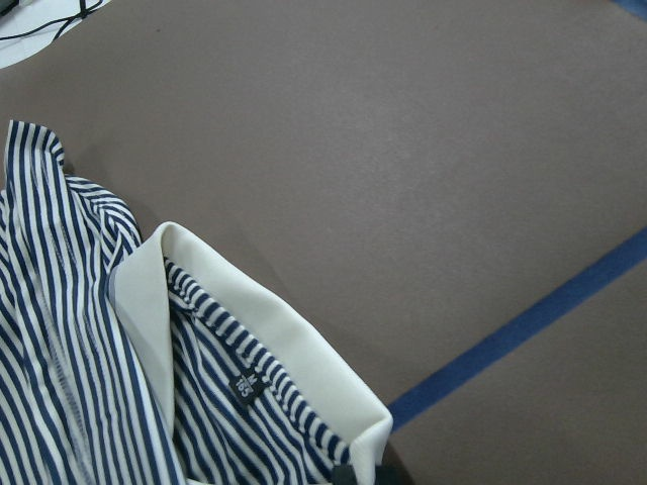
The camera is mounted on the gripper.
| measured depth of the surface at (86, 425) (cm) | 21.0 |
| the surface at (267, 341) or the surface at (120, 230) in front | surface at (267, 341) |
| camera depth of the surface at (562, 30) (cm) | 24.5 |
